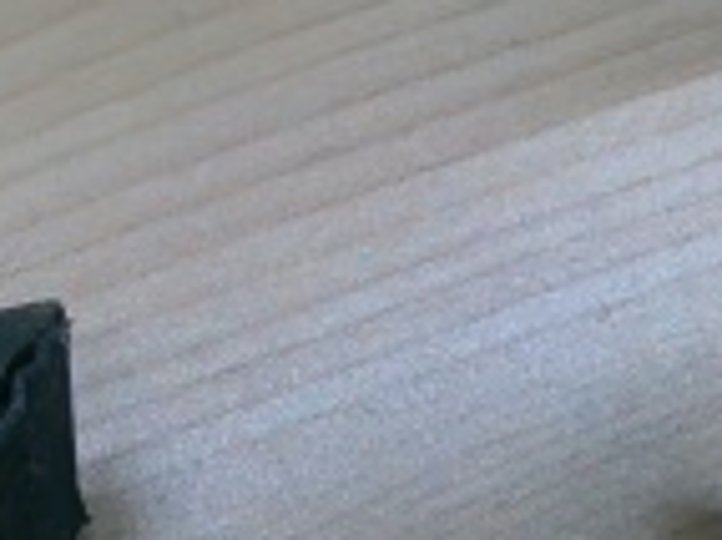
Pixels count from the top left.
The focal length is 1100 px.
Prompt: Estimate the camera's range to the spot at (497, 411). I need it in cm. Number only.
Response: 11.3

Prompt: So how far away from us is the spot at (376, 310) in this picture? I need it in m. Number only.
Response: 0.118

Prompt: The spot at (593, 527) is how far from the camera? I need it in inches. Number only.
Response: 4.2

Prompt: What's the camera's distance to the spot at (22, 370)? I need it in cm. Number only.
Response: 8.1

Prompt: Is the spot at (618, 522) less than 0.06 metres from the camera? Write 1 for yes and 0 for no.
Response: 0

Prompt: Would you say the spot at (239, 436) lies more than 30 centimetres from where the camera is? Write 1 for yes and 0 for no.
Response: 0

